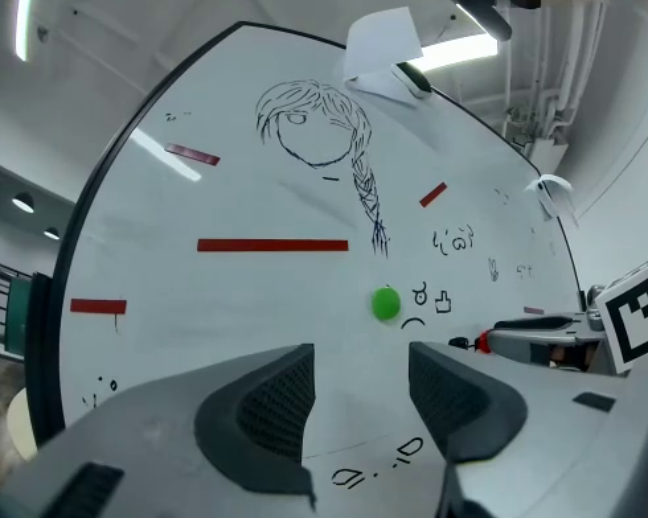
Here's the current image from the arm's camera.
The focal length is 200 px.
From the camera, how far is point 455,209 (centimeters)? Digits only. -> 24.9
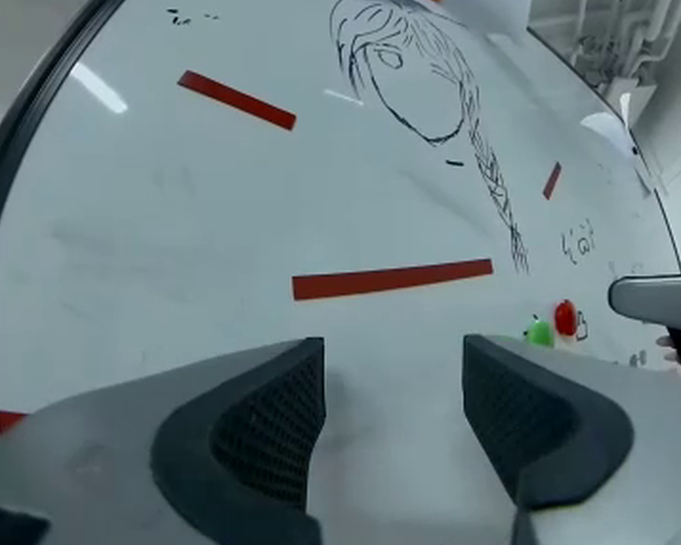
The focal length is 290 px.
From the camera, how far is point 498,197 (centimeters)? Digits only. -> 19.5
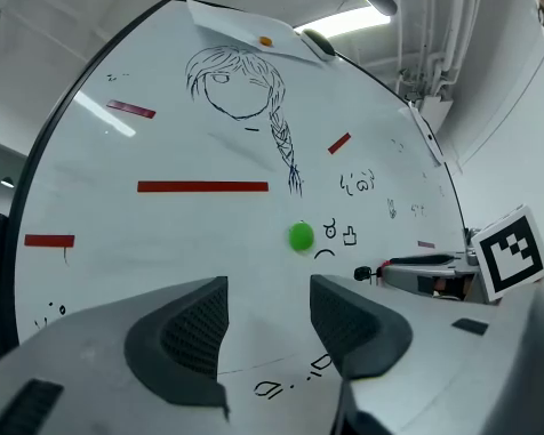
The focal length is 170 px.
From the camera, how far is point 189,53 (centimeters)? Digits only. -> 17.8
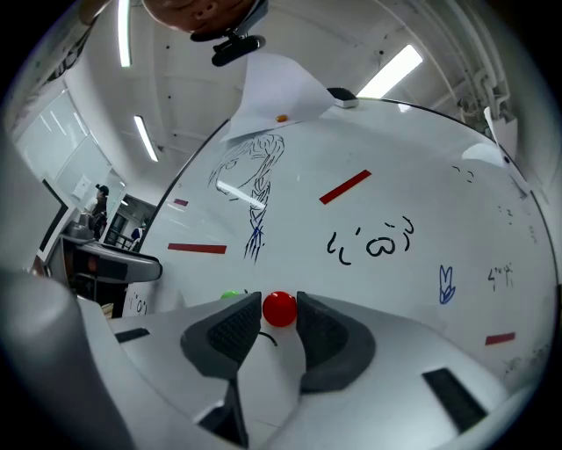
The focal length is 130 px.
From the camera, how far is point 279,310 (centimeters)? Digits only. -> 10.3
